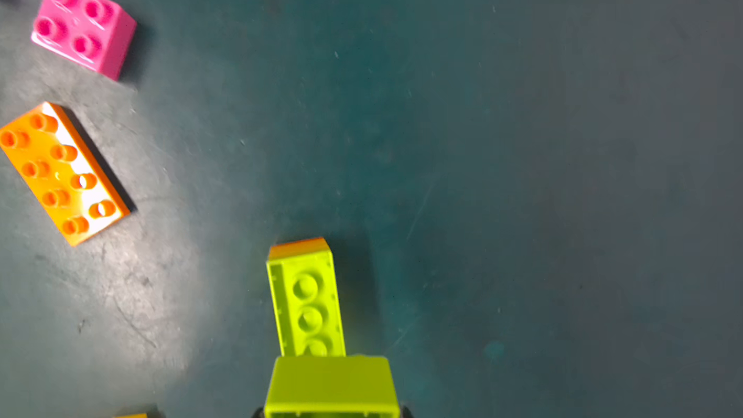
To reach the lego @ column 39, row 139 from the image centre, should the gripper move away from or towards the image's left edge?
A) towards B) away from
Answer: A)
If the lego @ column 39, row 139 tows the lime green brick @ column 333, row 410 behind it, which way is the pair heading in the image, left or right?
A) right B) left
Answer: B)
